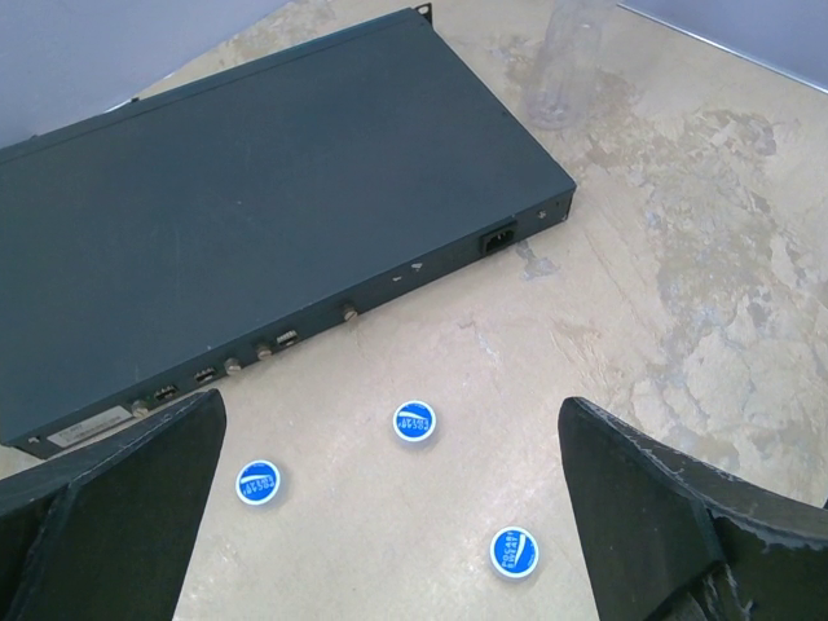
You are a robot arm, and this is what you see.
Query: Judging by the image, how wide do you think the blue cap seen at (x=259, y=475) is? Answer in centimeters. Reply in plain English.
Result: Side to side, the width of the blue cap seen at (x=259, y=475) is about 2.9 cm.
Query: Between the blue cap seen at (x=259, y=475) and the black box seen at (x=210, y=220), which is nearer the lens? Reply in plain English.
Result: Looking at the black box seen at (x=210, y=220) and the blue cap seen at (x=259, y=475), the camera sits closer to the blue cap.
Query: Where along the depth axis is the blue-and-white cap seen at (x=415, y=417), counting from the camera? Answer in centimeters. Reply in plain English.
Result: The blue-and-white cap seen at (x=415, y=417) lies at roughly 37.9 cm from the camera.
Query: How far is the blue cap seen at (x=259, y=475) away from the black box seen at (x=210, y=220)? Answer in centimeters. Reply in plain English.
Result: The segment joining the blue cap seen at (x=259, y=475) and the black box seen at (x=210, y=220) has a length of 20.3 cm.
